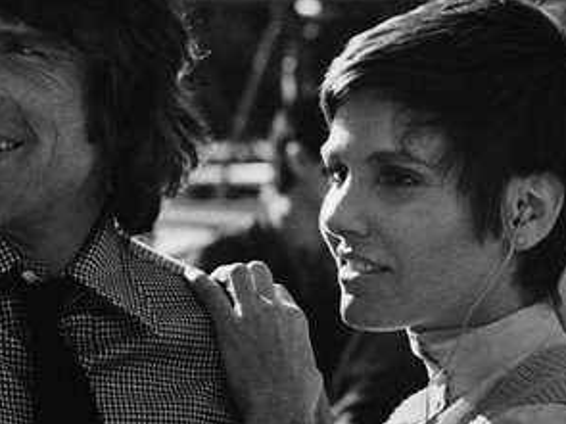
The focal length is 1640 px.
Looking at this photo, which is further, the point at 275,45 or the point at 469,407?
the point at 275,45

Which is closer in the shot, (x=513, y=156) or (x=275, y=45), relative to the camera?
(x=513, y=156)

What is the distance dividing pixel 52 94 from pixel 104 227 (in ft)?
0.64

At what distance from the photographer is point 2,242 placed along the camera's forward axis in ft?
5.58

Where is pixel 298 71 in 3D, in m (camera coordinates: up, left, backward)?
(0.30, -0.03, -3.49)

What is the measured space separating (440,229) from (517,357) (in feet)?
0.50

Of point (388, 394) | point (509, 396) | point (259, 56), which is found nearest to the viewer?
point (509, 396)

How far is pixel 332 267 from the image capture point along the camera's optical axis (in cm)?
287

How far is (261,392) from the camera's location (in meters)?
1.81

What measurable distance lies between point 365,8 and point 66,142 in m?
2.75

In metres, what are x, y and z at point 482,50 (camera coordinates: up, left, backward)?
(0.17, -0.21, -1.69)

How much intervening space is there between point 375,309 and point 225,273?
293 mm

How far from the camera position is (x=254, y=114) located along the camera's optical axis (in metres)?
5.90

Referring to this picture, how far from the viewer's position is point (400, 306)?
1709 millimetres

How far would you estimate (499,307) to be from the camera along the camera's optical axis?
1.71 meters

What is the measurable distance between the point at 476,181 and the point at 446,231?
59 millimetres

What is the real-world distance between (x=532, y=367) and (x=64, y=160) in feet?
1.74

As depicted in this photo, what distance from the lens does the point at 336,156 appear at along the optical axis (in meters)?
1.73

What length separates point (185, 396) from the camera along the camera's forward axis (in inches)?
70.4

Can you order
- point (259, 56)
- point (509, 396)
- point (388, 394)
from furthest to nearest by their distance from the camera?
point (259, 56), point (388, 394), point (509, 396)

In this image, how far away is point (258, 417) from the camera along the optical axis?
179cm

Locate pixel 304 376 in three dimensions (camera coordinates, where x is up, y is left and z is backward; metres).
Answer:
(-0.18, -0.02, -1.84)

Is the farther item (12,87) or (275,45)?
(275,45)
